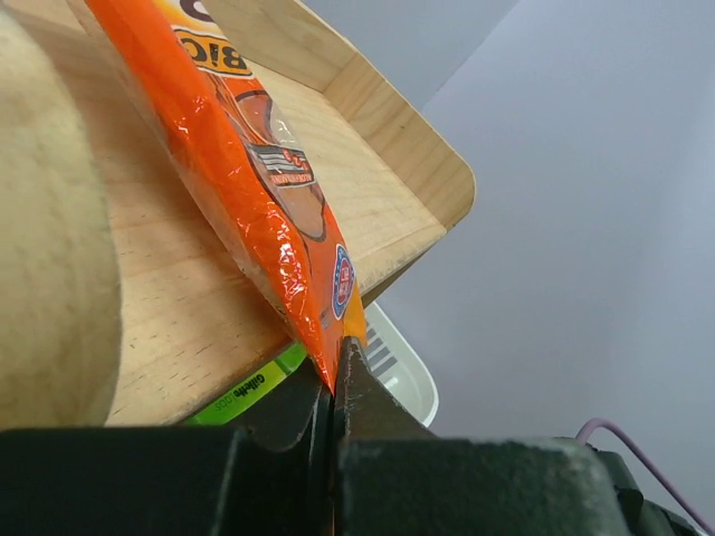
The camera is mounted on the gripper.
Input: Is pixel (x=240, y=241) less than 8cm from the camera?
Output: no
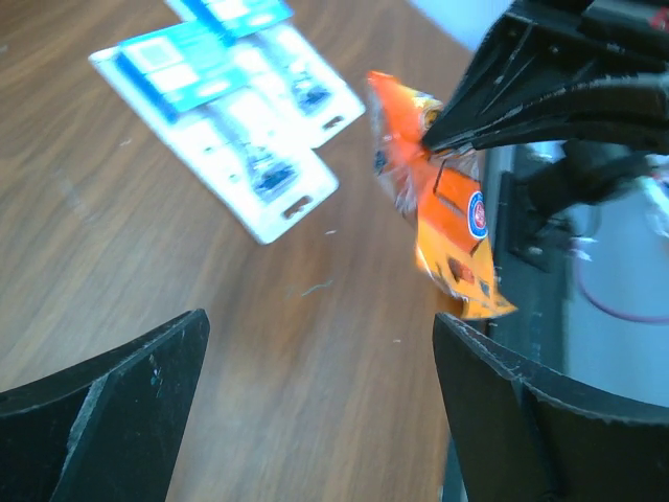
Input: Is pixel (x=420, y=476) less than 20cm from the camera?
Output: no
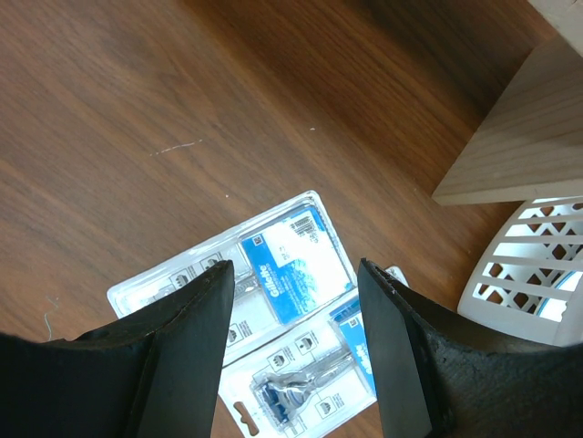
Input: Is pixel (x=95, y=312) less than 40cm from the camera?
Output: yes
